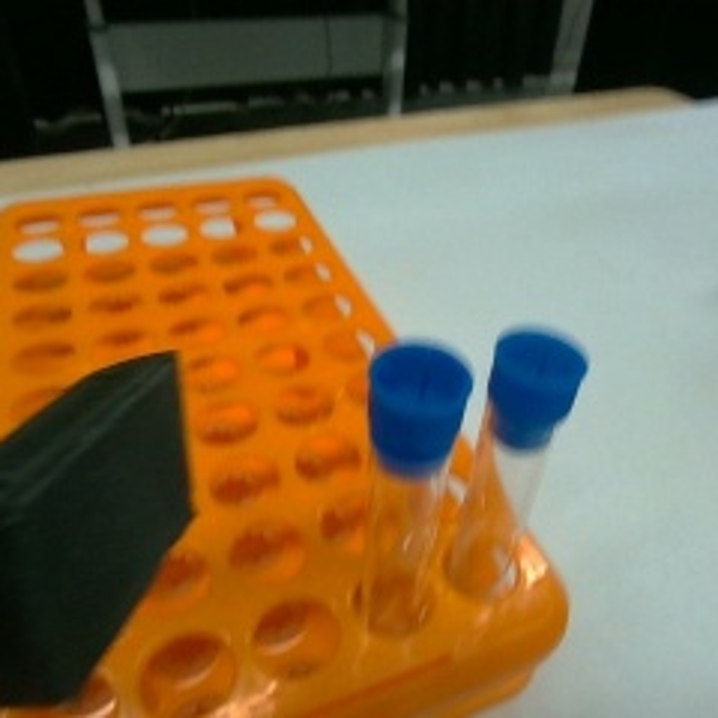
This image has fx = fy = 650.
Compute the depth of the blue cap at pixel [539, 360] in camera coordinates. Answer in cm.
11.7 cm

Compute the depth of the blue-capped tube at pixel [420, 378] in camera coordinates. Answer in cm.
10.4 cm

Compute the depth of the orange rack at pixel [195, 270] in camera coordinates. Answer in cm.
24.3 cm

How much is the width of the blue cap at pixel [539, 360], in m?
0.014 m

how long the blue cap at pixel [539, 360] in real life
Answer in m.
0.022 m

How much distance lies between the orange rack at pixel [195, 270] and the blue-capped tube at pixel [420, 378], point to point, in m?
0.166 m

